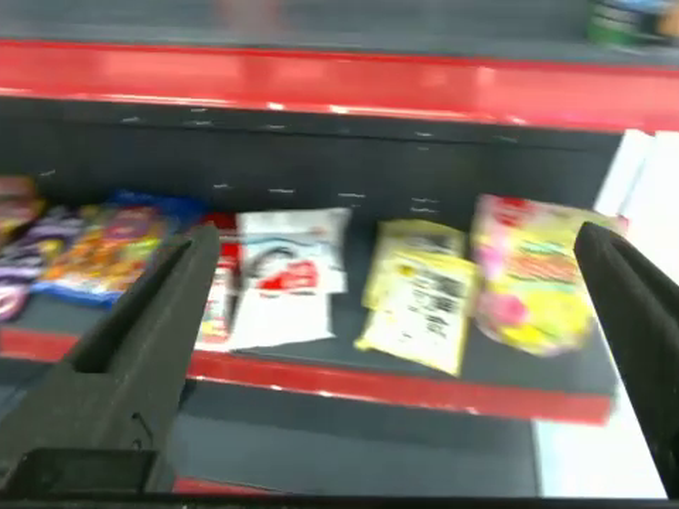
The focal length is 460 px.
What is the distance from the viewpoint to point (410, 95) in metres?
0.31

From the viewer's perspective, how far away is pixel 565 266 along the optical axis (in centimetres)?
53.6

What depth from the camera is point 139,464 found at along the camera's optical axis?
0.06 meters

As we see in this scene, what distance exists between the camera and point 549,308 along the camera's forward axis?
0.56 m

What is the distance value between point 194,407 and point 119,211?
0.46 metres

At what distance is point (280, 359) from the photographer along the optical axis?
2.061 feet

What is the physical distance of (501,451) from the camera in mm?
922

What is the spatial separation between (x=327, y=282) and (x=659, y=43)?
1.616 ft

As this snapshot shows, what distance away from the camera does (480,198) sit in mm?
744

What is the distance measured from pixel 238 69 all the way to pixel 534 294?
433 mm

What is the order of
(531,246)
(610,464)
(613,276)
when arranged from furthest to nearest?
(610,464) → (531,246) → (613,276)

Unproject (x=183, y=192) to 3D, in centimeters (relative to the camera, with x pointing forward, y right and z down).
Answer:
(84.7, -28.1, -11.1)

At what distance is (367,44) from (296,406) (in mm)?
853

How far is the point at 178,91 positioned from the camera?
33.7 centimetres

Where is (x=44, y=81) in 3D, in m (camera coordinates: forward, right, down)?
(0.354, -0.220, -0.130)

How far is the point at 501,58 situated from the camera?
29.1 cm

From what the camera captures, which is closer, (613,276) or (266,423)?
(613,276)

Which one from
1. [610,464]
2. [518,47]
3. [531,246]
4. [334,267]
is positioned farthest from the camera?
[610,464]

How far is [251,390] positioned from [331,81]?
86.5cm

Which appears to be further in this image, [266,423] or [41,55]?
[266,423]

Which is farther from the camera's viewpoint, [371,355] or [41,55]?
[371,355]

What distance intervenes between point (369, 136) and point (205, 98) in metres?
0.40

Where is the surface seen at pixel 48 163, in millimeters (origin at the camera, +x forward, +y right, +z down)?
(851, -521, -164)
